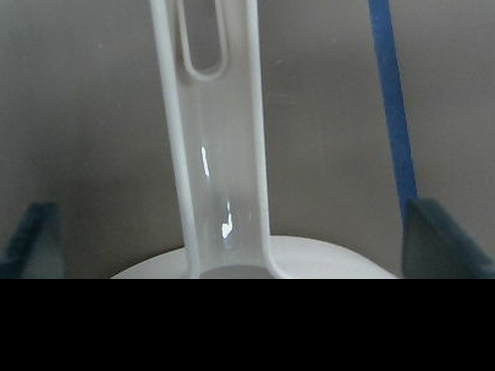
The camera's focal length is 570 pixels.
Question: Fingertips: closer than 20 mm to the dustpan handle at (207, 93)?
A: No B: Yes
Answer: A: No

